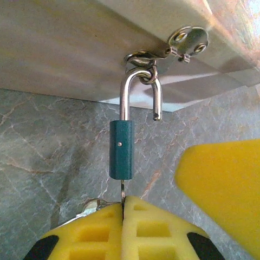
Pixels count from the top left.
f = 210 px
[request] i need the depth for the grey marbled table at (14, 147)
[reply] 0.098 meters
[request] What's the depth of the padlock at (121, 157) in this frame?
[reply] 0.087 meters
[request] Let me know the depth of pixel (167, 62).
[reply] 0.090 meters
